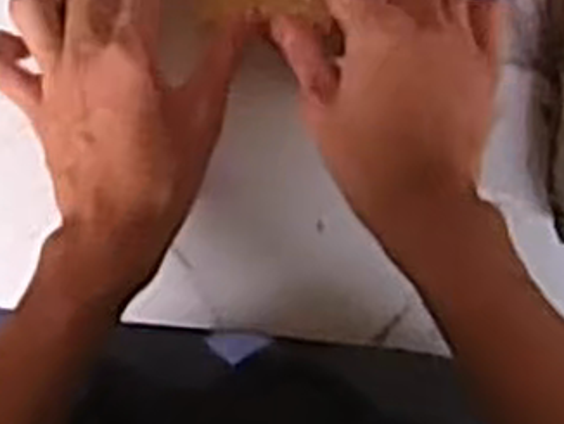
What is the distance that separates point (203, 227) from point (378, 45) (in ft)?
0.45

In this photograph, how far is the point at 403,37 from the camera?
0.58 meters

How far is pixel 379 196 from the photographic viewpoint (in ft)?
1.90

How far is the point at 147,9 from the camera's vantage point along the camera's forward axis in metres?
0.60

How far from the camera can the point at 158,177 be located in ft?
1.93

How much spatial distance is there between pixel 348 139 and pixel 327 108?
2.2 cm

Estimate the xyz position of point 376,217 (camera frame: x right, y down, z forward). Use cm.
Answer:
(4.1, 0.2, 57.8)

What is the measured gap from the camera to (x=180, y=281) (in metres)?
0.65

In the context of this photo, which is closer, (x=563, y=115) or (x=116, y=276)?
(x=116, y=276)

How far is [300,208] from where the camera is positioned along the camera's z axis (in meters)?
0.66

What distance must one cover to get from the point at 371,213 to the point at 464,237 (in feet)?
0.14

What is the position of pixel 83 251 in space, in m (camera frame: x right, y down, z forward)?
(-0.086, 0.017, 0.569)

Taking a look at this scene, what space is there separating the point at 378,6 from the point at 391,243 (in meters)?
0.10

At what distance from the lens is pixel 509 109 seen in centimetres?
65.9

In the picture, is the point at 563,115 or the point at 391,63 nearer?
the point at 391,63

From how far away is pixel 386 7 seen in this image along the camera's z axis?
1.908 feet

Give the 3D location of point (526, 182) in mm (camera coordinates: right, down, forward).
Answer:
(119, -15, 658)

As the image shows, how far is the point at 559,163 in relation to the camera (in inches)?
25.44

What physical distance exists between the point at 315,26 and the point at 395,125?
0.277ft

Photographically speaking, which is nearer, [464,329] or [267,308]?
[464,329]

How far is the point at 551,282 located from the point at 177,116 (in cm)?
20.3
